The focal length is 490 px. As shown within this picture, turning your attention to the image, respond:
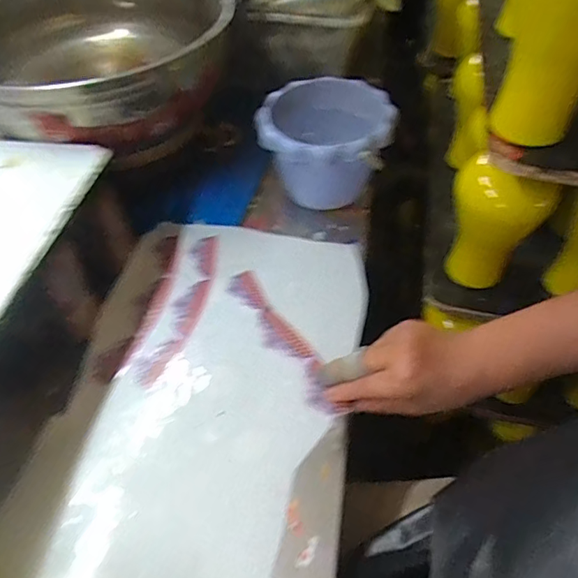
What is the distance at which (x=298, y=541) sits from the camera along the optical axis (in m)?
0.385

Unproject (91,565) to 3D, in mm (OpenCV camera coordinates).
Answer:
(-152, 213, 375)

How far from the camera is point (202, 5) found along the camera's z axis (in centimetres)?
63.1

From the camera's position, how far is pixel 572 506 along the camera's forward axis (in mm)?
238

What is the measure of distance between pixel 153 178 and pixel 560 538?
0.649 meters

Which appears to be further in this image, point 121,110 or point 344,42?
point 344,42

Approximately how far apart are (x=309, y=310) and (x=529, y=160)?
25.7cm

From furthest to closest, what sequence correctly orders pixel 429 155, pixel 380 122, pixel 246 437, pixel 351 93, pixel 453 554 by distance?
pixel 429 155, pixel 351 93, pixel 380 122, pixel 246 437, pixel 453 554

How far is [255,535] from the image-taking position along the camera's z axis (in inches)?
15.41

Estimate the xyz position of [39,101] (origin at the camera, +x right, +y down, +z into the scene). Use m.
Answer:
(-0.243, -0.182, 0.473)

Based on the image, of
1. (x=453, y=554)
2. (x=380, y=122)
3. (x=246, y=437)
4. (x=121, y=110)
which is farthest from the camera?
(x=380, y=122)

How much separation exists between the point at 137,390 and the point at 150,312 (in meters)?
0.099

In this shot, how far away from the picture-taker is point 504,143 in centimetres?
44.7

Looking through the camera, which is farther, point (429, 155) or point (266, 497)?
point (429, 155)

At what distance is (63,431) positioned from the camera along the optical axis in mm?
454

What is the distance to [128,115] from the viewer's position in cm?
50.8

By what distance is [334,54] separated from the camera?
2.523ft

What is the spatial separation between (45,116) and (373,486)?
1.691 ft

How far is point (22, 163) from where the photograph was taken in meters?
0.489

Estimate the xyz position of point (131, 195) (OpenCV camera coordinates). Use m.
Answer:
(-0.230, -0.137, 0.712)

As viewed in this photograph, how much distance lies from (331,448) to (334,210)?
0.314 meters

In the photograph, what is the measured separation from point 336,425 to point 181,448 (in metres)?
0.141

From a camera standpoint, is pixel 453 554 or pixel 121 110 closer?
pixel 453 554
